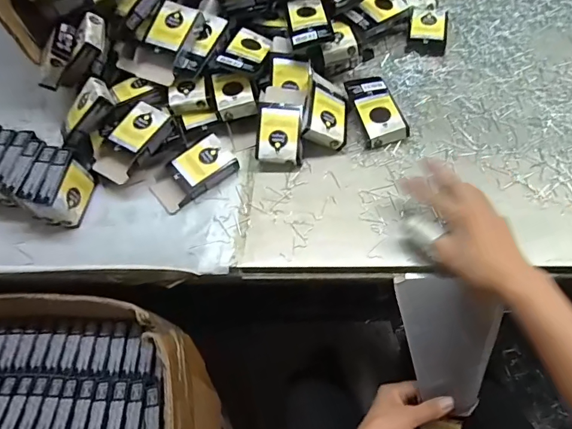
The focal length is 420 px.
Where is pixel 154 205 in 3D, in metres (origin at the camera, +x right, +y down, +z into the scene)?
(-0.154, -0.010, 0.517)

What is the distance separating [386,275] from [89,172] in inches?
14.60

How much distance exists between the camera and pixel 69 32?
556 millimetres

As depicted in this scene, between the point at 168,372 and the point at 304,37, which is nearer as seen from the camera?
the point at 168,372

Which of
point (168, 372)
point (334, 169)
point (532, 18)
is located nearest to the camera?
point (168, 372)

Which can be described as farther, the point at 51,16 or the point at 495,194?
the point at 51,16

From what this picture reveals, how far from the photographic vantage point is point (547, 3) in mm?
600

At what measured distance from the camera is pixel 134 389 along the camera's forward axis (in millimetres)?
497

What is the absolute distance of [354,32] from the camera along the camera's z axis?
0.554 m

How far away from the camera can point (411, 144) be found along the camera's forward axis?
1.671 feet

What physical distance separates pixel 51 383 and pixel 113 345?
7.7cm

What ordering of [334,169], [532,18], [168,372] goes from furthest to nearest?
1. [532,18]
2. [334,169]
3. [168,372]

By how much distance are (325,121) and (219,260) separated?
0.205 metres

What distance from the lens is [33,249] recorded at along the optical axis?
0.509m

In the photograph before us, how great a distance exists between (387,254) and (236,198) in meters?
0.190

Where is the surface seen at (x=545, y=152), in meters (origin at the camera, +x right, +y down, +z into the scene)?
(0.311, -0.074, 0.473)

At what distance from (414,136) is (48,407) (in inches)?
21.15

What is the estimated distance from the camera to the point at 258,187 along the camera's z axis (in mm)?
514

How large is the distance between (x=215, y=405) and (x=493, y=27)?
0.681 m

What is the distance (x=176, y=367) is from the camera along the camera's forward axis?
47.1cm

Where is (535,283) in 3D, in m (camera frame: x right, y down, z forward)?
(0.225, 0.062, 0.354)

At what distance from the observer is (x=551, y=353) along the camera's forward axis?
34.1 cm

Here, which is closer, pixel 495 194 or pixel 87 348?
pixel 495 194
